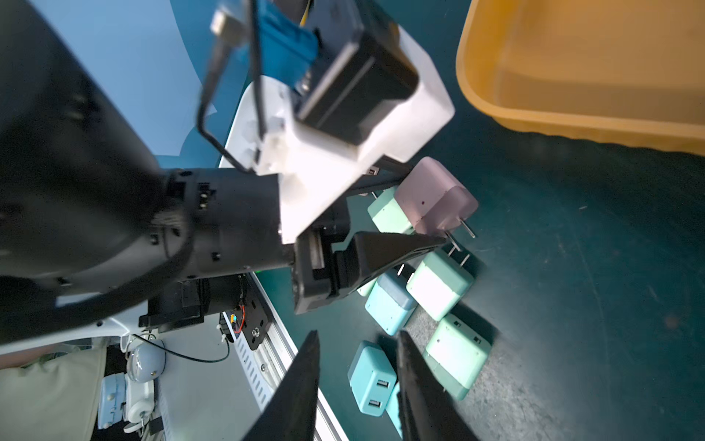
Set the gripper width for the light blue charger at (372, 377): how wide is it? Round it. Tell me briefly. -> Around 5 centimeters, I'd say.
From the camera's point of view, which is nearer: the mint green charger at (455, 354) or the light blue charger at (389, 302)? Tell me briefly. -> The mint green charger, I think.
